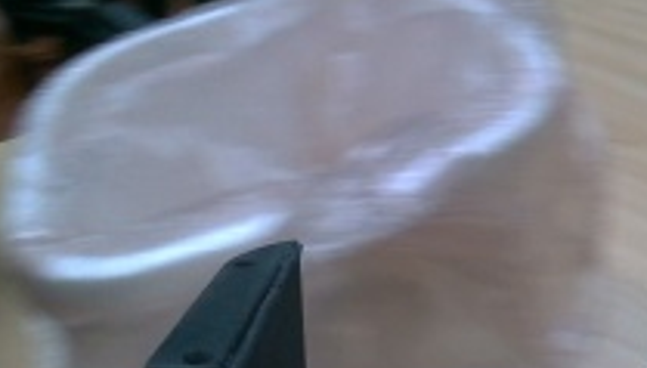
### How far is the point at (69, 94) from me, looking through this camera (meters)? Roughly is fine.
Approx. 0.20 m

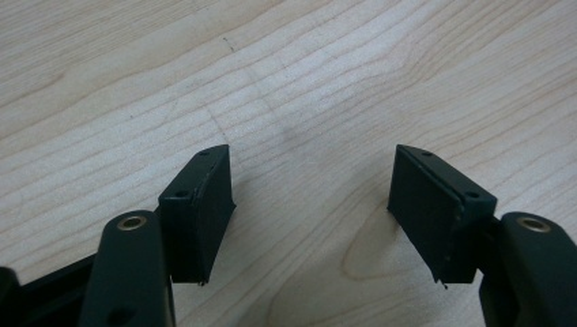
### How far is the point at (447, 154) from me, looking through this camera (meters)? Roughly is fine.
Approx. 0.11 m

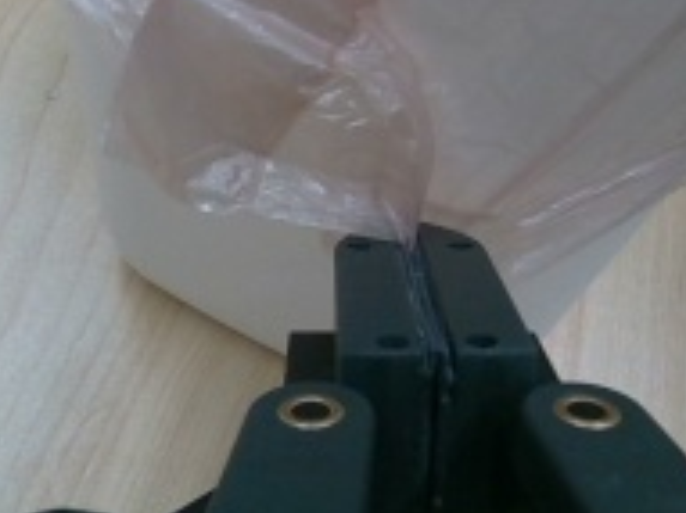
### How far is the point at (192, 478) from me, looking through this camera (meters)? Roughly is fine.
Approx. 0.16 m

